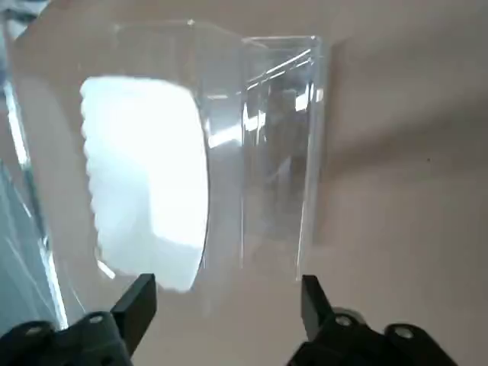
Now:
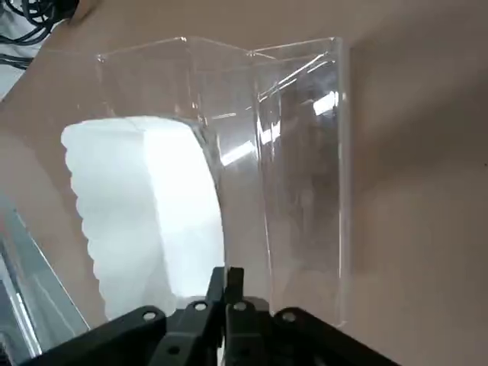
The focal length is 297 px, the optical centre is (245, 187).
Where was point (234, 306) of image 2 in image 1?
on the gripper
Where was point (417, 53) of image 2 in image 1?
[382, 60]
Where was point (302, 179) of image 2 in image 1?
[277, 160]
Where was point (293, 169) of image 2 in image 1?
[270, 150]
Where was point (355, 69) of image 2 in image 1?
[331, 67]
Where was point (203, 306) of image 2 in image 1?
on the gripper
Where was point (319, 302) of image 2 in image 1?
[283, 270]
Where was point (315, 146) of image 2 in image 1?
[291, 131]
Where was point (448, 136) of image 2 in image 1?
[401, 133]
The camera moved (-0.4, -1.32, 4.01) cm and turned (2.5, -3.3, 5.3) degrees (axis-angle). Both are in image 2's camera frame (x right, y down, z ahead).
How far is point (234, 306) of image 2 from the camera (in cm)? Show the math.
In image 1: it moves with the camera, so can't triangulate
Depth ≈ 11.1 cm
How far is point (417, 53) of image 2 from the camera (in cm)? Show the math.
In image 1: (382, 60)
Lens distortion: small
With the camera's turn undone = (382, 60) rotated by (-2.5, 3.3, -5.3) degrees = (389, 59)
Parallax in x = 389 - 417 = -28 px
Pixels from centre = 389 - 245 = 144 px
Depth = (focal length · move right - pixels from centre · move ahead) / parallax = (297 · (-0.4) - 144 · 4.01) / (-28) = (-118.8 - 577.44) / (-28) = -696.24 / (-28) = 24.9 cm
